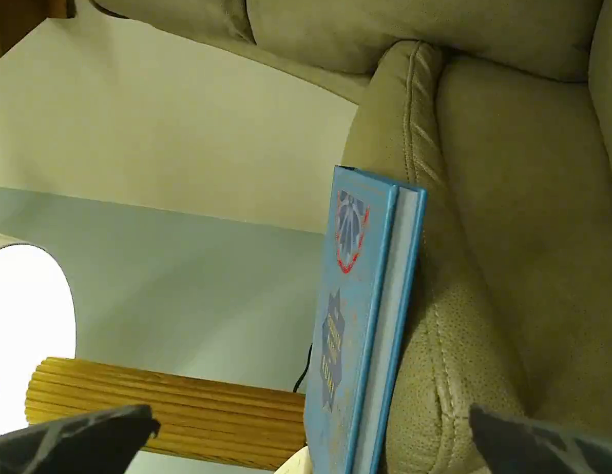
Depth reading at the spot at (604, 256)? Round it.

Approx. 30 centimetres.

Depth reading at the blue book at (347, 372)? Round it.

Approx. 26 centimetres.

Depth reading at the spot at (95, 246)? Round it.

Approx. 145 centimetres.

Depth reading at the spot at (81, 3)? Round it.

Approx. 115 centimetres.

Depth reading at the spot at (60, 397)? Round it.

Approx. 68 centimetres.

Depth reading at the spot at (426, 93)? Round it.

Approx. 42 centimetres.

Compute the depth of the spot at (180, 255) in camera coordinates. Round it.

Approx. 145 centimetres.

